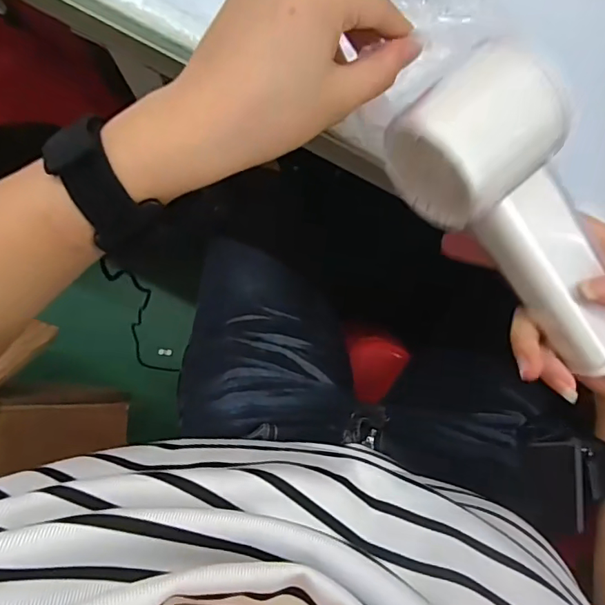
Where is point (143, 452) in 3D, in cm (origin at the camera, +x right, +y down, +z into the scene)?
(-7.6, 7.3, 24.2)

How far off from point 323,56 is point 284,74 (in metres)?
0.019

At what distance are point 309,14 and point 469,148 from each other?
80 mm

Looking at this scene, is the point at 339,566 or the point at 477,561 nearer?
the point at 339,566

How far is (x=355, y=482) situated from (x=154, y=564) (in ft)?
0.311

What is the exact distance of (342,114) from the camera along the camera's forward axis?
22.7 cm

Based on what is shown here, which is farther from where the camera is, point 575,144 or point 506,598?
point 575,144

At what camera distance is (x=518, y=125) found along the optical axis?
0.204 meters

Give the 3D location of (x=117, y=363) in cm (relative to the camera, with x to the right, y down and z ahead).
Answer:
(-35.8, 12.3, 99.5)

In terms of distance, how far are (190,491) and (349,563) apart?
70 millimetres

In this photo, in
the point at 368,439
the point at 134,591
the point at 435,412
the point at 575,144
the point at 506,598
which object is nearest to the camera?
the point at 134,591

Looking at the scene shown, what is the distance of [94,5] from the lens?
30.6 centimetres

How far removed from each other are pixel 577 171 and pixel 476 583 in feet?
0.823

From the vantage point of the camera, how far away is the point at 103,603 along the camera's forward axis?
0.141 metres

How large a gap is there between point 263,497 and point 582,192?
0.264 metres

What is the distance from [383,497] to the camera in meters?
0.218

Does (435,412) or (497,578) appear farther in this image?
(435,412)

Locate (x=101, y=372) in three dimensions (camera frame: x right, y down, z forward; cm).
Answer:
(-38.6, 13.8, 98.4)

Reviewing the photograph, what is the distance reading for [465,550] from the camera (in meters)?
0.198

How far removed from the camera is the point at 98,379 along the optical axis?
98.6 centimetres

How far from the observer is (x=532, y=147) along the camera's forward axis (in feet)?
0.681

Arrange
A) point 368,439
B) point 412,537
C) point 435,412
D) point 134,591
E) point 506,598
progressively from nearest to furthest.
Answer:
point 134,591
point 506,598
point 412,537
point 368,439
point 435,412

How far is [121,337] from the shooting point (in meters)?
0.994
